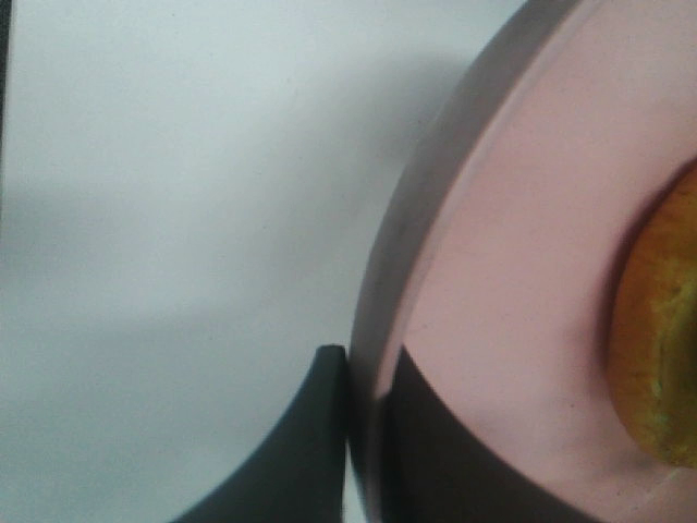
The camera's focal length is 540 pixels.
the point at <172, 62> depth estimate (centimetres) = 18.1
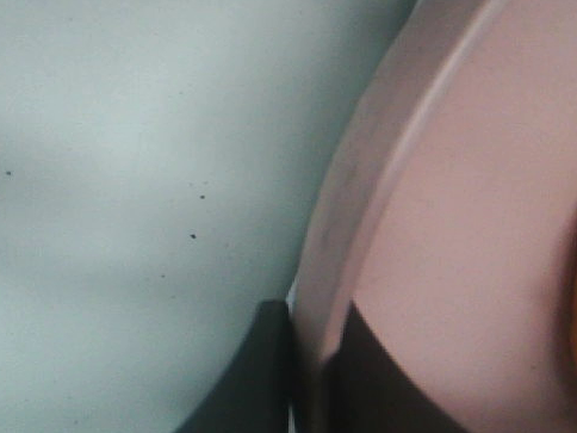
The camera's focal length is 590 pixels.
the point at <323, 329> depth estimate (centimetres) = 9.7
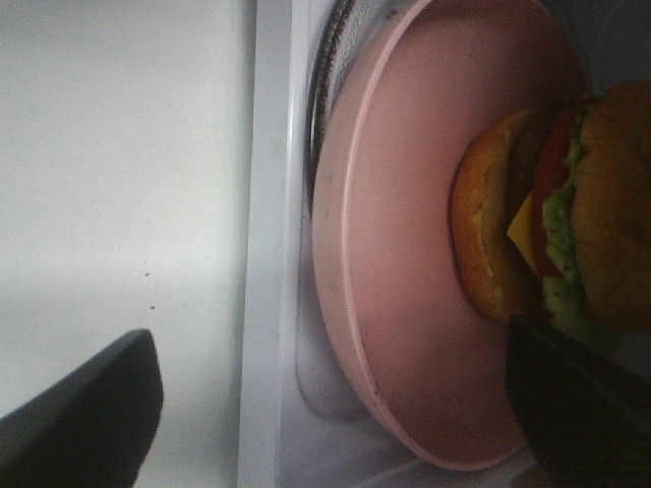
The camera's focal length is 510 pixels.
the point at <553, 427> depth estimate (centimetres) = 9.9
